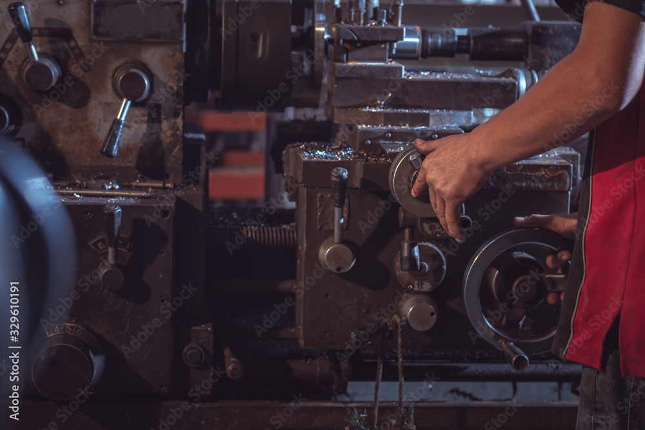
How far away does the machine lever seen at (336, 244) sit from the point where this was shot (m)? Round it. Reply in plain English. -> 1.4 m.
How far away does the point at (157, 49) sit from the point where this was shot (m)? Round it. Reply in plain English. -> I'd estimate 1.5 m.
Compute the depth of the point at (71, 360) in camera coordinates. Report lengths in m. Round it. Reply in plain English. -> I'd say 1.3 m.
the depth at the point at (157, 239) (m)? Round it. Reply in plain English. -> About 1.4 m.
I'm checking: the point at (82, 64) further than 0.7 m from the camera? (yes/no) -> Yes
